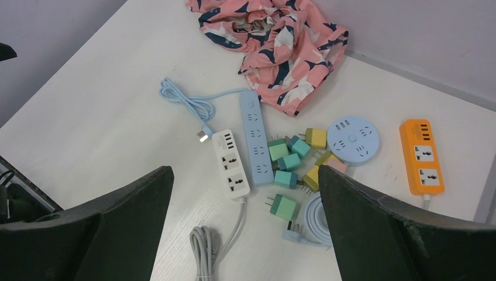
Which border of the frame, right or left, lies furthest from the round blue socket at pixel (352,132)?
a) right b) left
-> b) left
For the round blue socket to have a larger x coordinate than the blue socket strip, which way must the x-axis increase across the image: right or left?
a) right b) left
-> a) right
